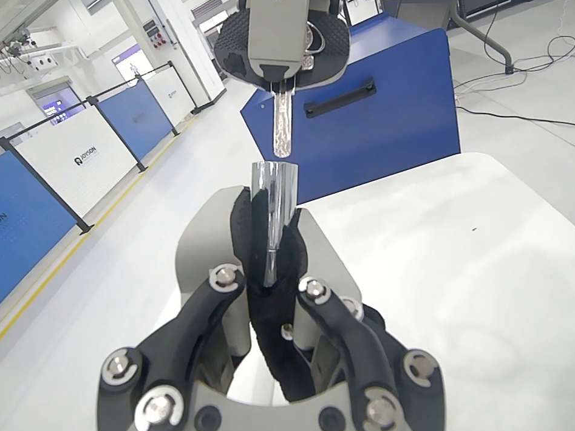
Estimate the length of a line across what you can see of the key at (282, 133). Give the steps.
Real size ~ 2.8 cm
Edges: (282, 158), (283, 93)
Size in the image = sqrt((283 - 282)**2 + (158 - 93)**2) = 65 px
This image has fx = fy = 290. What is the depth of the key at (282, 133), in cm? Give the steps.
Distance from the camera = focal length * real size / size in the image = 290 * 2.8 / 65 = 12.5 cm
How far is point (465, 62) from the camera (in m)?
2.493
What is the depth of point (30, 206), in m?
2.767
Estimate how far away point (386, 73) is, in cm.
53.2
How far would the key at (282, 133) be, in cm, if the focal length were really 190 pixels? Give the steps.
Distance from the camera = focal length * real size / size in the image = 190 * 2.8 / 65 = 8.2 cm
